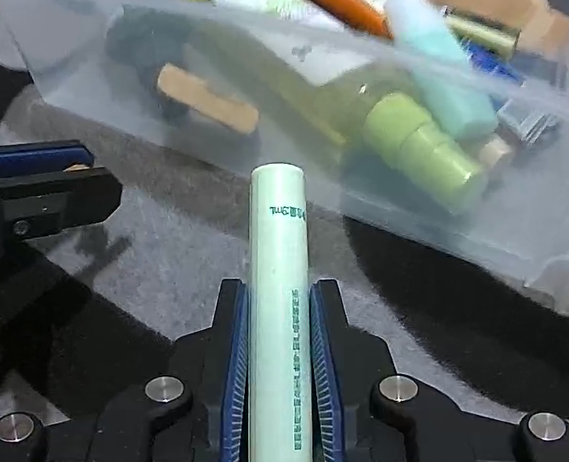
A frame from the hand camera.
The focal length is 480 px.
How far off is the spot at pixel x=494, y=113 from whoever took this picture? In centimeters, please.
Around 10.0 centimeters.
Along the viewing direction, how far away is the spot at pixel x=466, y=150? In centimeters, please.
Around 11.5 centimeters.
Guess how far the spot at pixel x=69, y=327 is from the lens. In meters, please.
Around 0.152 meters.
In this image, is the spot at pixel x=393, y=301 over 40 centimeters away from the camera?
No.
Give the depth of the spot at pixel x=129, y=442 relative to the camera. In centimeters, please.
Around 6.8 centimeters.
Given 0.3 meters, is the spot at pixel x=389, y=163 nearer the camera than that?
Yes.
